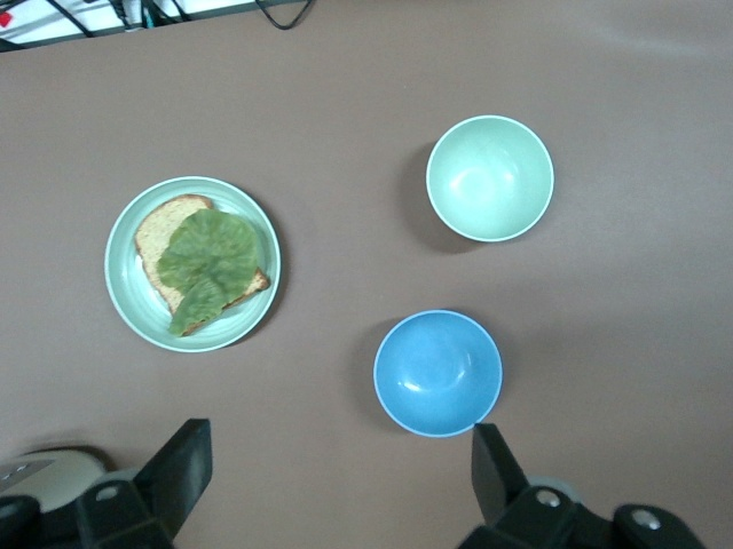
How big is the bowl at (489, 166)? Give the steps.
True span ≈ 13.5 cm
Opposite edges: (426, 178), (553, 178)
Apparent span = 553 - 426 = 127 px
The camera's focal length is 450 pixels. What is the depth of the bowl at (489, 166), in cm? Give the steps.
Distance from the camera = focal length * true span / apparent span = 450 * 13.5 / 127 = 47.8 cm
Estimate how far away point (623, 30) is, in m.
0.524
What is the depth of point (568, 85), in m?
0.523
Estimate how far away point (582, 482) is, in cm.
51.8
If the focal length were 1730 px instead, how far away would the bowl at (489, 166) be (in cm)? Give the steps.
Distance from the camera = focal length * true span / apparent span = 1730 * 13.5 / 127 = 183.9 cm
